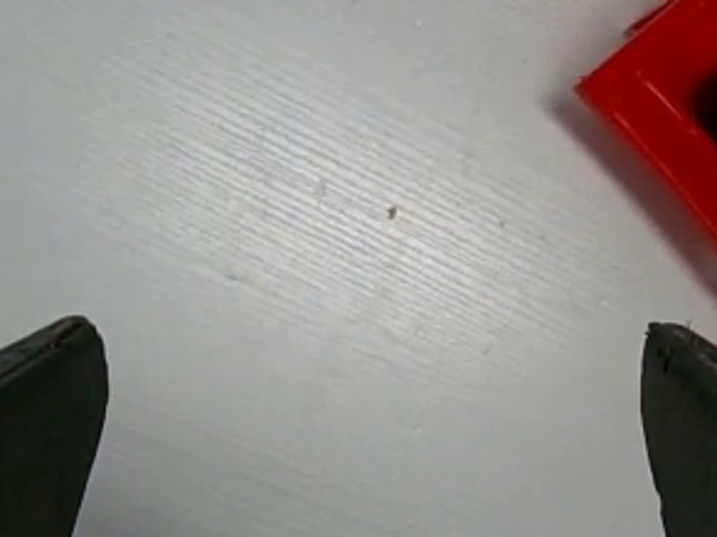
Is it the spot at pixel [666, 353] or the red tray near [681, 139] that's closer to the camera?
the spot at pixel [666, 353]
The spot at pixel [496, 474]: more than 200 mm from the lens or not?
yes
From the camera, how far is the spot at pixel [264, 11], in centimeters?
40.3 cm
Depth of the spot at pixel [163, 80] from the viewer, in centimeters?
39.5 cm
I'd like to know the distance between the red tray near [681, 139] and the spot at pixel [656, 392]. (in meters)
0.272 m
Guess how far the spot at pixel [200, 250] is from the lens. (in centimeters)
39.3 cm
